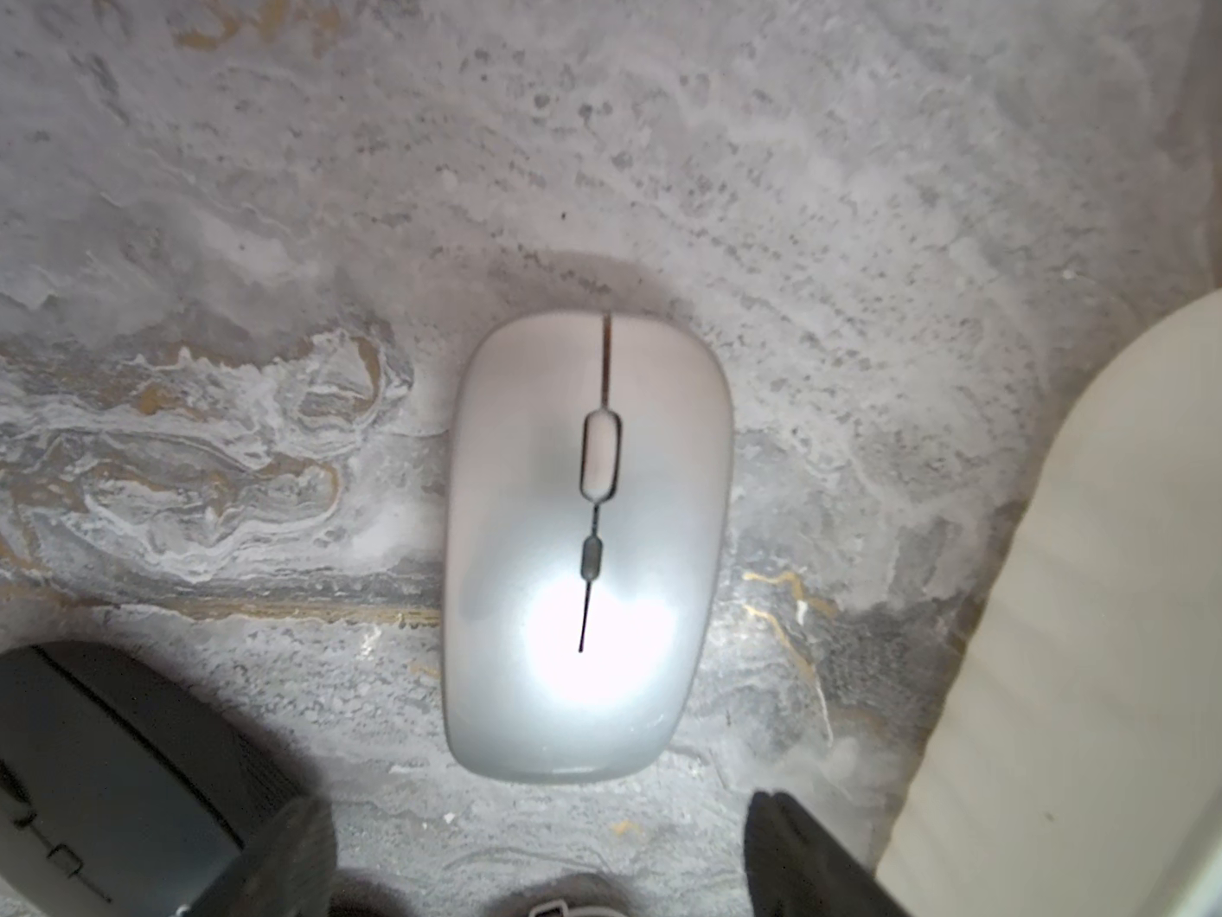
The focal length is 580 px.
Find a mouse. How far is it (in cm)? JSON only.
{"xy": [591, 433], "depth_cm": 11.3}
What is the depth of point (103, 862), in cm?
12.5
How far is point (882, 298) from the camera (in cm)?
12.1
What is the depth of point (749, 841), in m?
0.099
